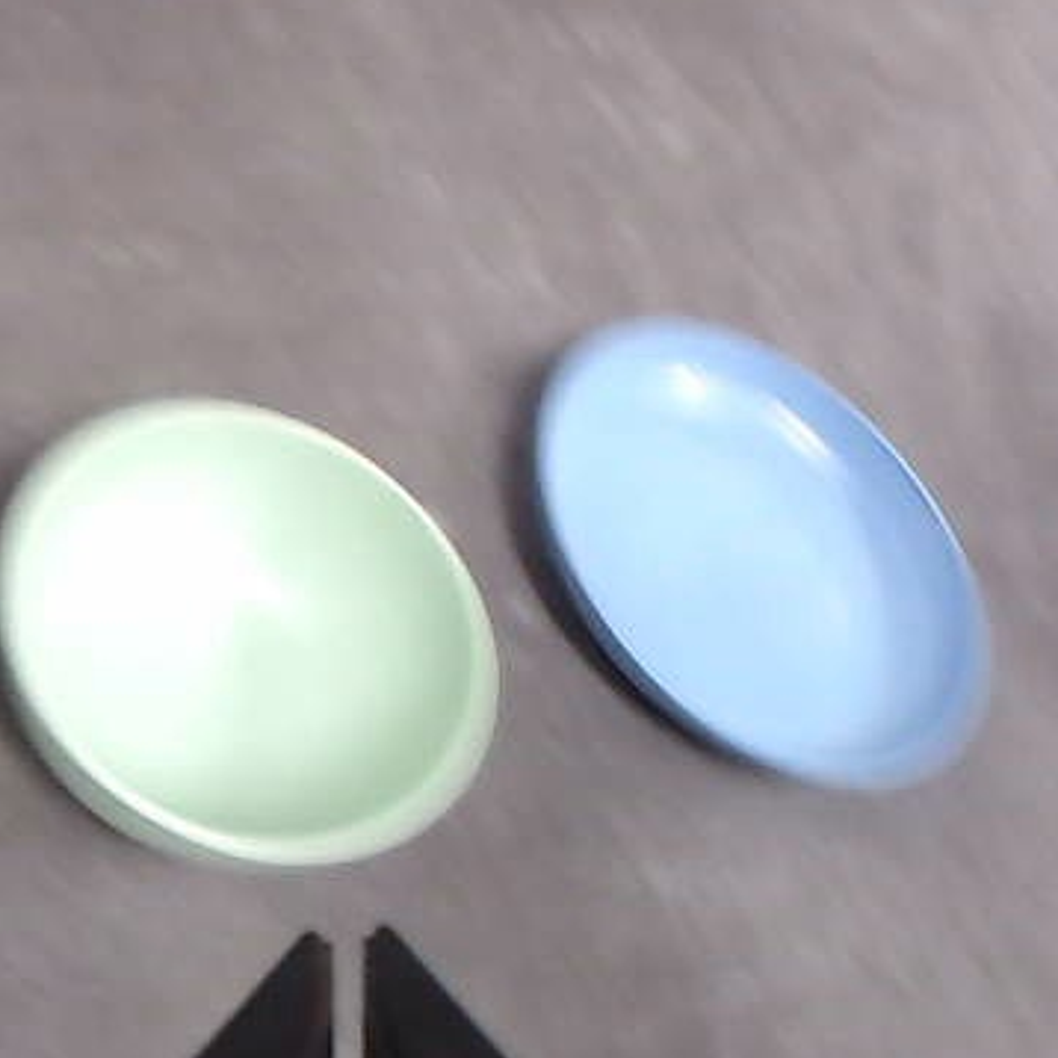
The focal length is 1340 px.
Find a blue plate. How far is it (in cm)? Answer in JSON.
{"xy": [763, 551], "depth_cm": 53.3}
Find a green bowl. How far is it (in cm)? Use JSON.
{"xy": [243, 628], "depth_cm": 40.0}
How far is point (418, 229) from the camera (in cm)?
54.3
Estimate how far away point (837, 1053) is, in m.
0.435
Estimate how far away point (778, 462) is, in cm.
55.9
